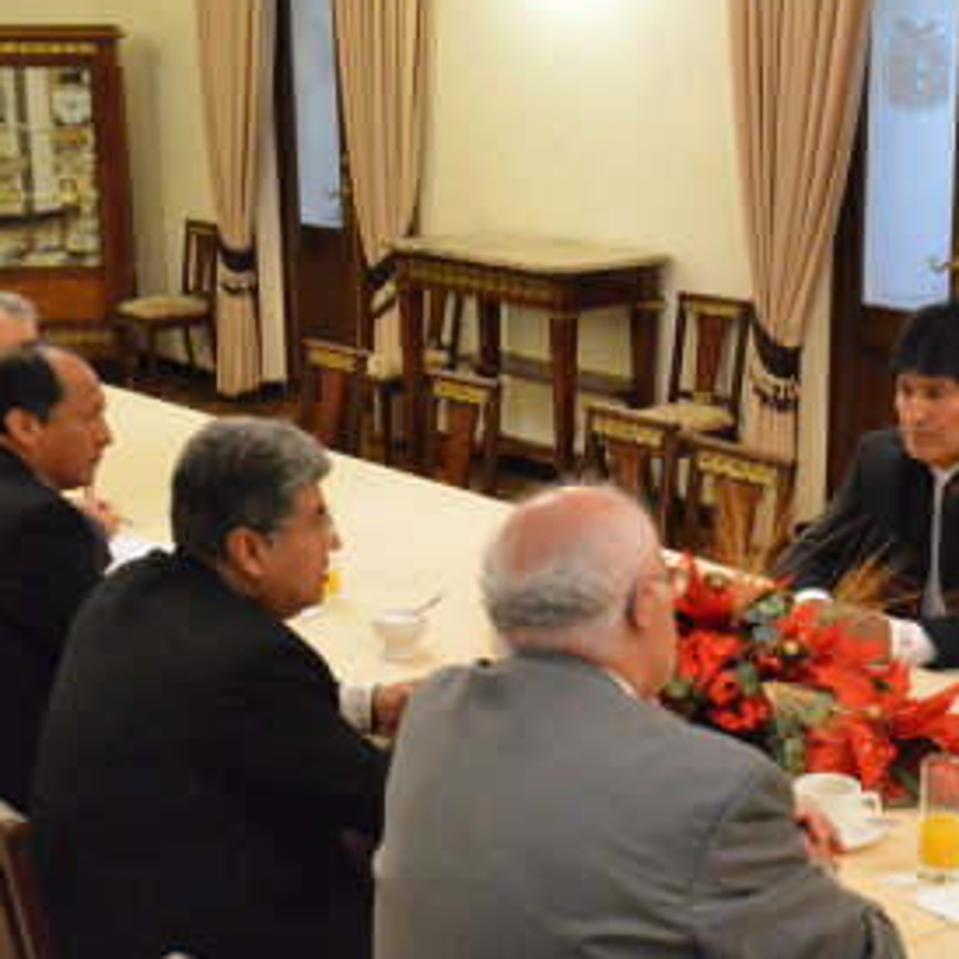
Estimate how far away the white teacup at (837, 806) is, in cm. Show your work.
Edges: (804, 774), (871, 843)
Real size: about 12.0 cm
Size in pixels = sqrt((871 - 804)^2 + (843 - 774)^2) = 96 px
Focal length: about 1790 px
Distance from the camera = focal length * real size / size in pixels = 1790 * 12.0 / 96 = 223.8 cm
